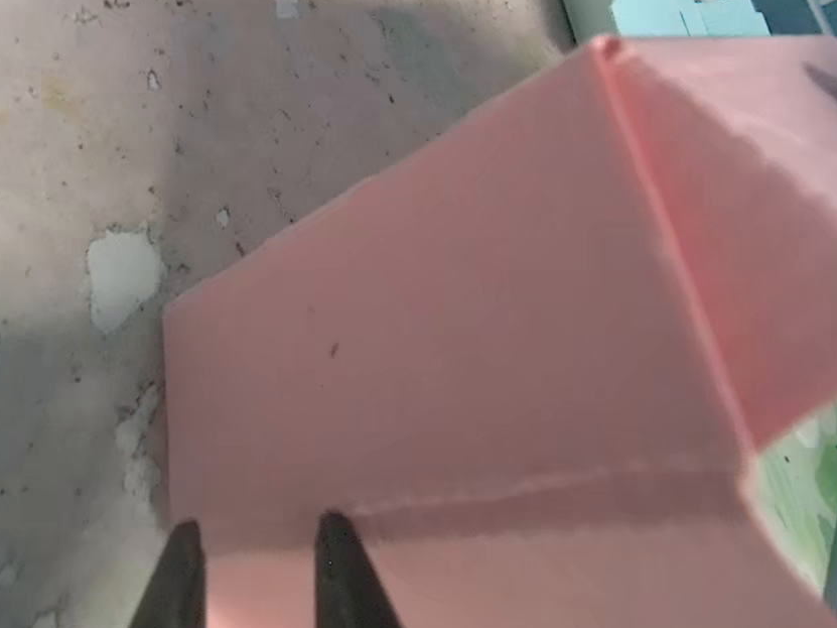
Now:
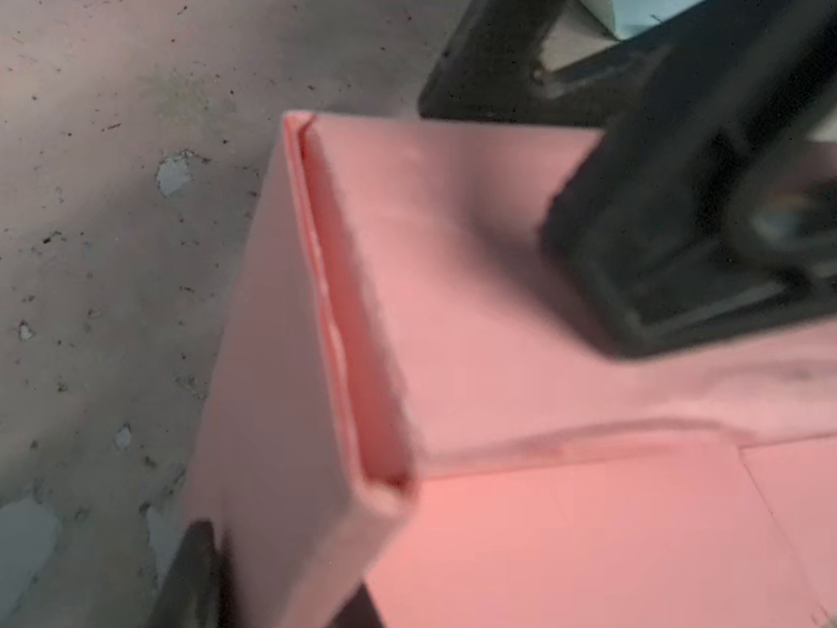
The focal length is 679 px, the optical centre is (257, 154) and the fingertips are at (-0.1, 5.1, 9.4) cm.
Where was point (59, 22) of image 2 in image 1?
out of view
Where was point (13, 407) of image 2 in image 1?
[137, 146]
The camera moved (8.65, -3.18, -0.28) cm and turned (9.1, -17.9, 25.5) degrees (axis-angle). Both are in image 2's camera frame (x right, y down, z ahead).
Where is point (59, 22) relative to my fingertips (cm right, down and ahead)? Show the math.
In image 1: out of view, so can't triangulate
Depth by eye ≈ 24.2 cm
Right of the camera ≈ -7.1 cm
Down from the camera ≈ -4.4 cm
Offset = (right, down, depth) - fingertips = (-7.1, -4.4, 24.2) - (-0.1, 5.1, 9.4) = (-7.0, -9.5, 14.8) cm
Between the fingers? no
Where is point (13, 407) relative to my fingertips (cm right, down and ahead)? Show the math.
In image 1: (137, 146)
Lens distortion: small
With the camera's turn undone = (137, 146) rotated by (-9.1, 17.9, -25.5) degrees = (377, 258)
Disparity in x = 377 - 13 = 364 px
Pixels from centre = 377 - 257 = 120 px
Depth = (focal length · move right - pixels from centre · move ahead) / disparity = (679 · 8.65 - 120 · (-0.28)) / 364 = (5873.35 - (-33.6)) / 364 = 5906.95 / 364 = 16.2 cm
Right of the camera ≈ -5.8 cm
Down from the camera ≈ 5.6 cm
Offset = (right, down, depth) - fingertips = (-5.8, 5.6, 16.2) - (-0.1, 5.1, 9.4) = (-5.7, 0.5, 6.8) cm
Between the fingers? no
